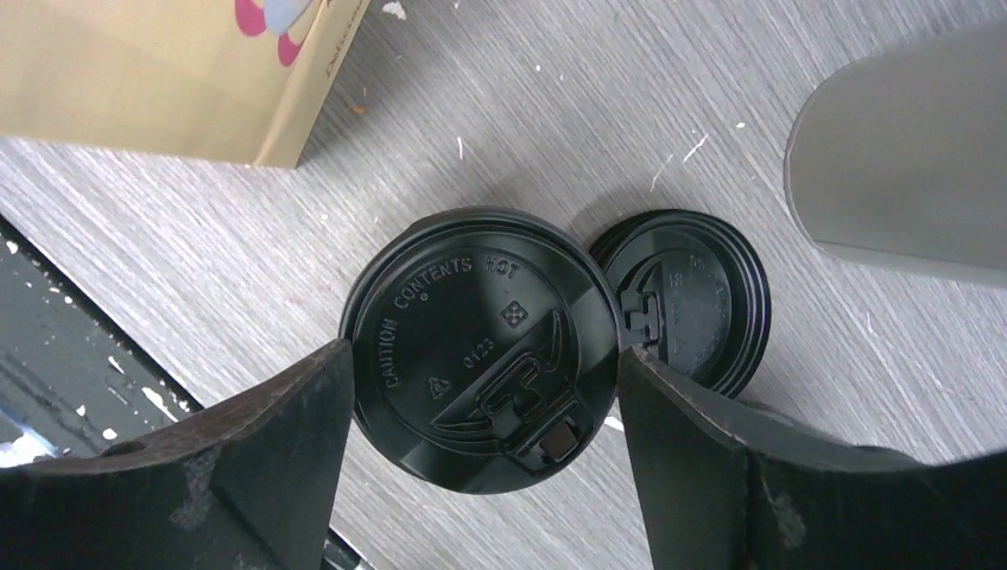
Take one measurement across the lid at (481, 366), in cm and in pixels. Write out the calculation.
Actual size ≈ 8.3 cm
Edge pixels: (471, 208), (489, 492)
Size in pixels = sqrt((489 - 471)^2 + (492 - 208)^2) = 285 px
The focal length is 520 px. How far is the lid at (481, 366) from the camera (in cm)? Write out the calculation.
Distance = focal length * actual size / size in pixels = 520 * 8.3 / 285 = 15.1 cm
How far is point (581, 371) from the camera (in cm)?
14.8
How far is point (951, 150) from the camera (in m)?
0.176
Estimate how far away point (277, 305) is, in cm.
24.4
